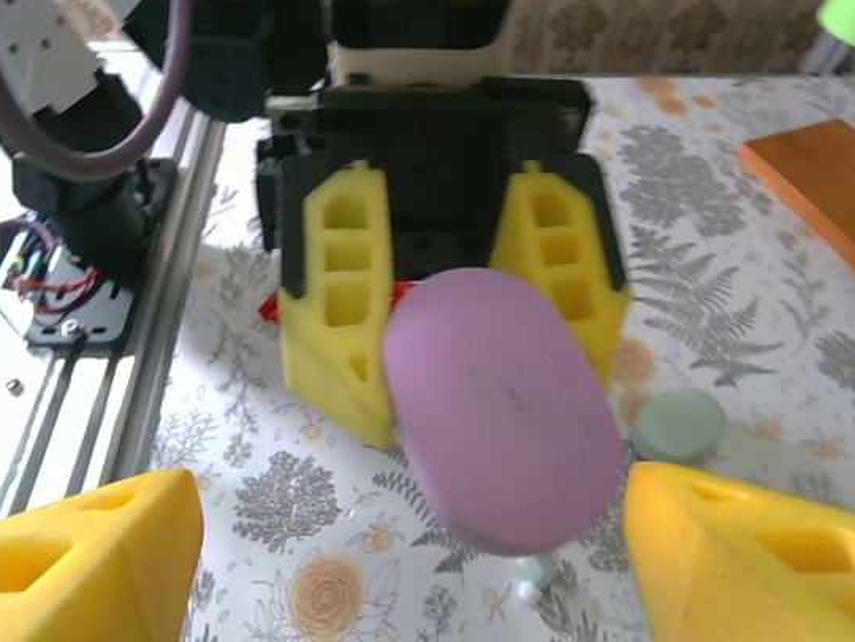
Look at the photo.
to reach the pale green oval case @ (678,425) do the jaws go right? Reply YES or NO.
YES

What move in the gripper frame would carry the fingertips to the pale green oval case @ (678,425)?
0.169 m right, 0.181 m down and 0.230 m forward

